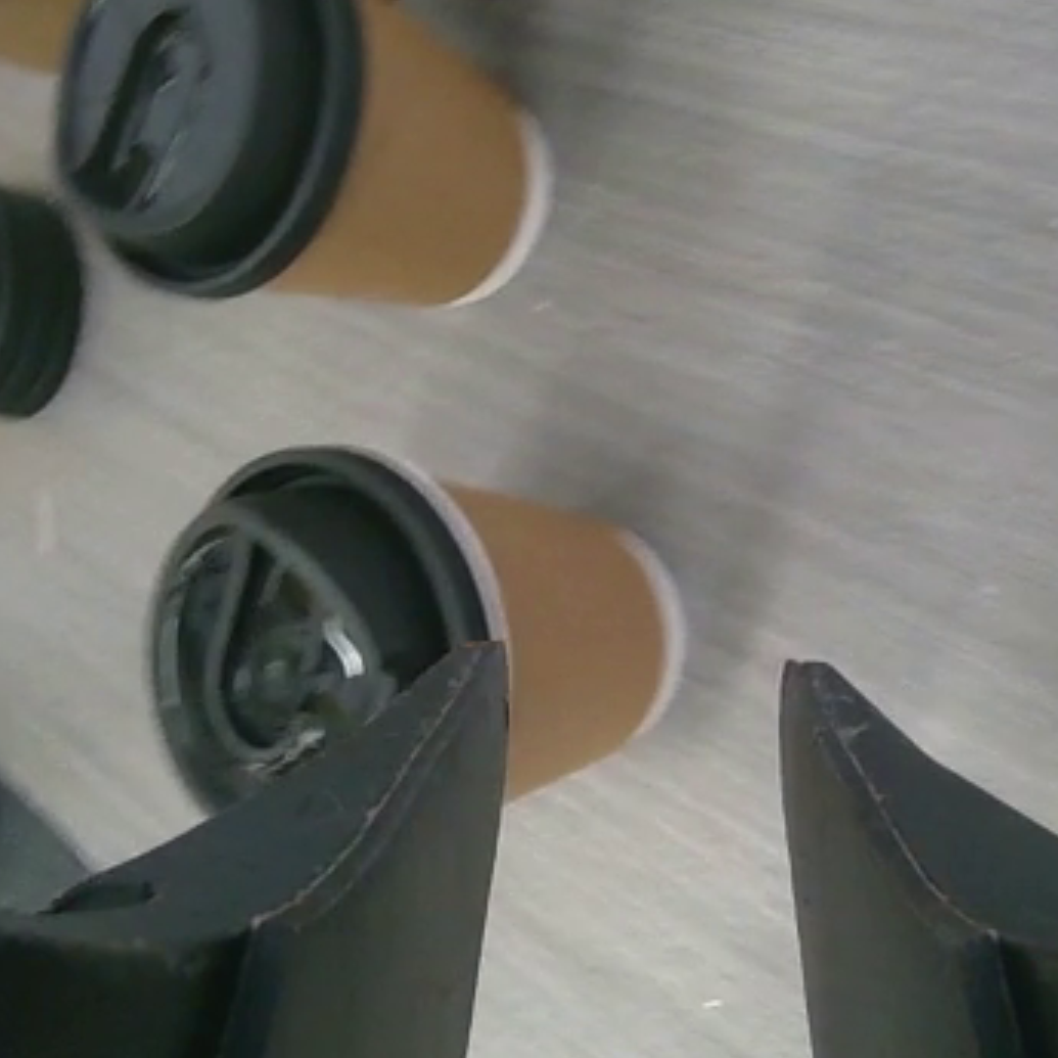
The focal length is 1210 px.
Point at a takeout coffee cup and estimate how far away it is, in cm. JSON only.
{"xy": [265, 127], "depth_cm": 24.6}
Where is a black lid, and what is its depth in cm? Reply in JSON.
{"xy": [210, 99], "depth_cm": 25.2}
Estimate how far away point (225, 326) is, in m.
0.403
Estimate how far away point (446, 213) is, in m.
0.296
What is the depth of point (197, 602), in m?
0.243
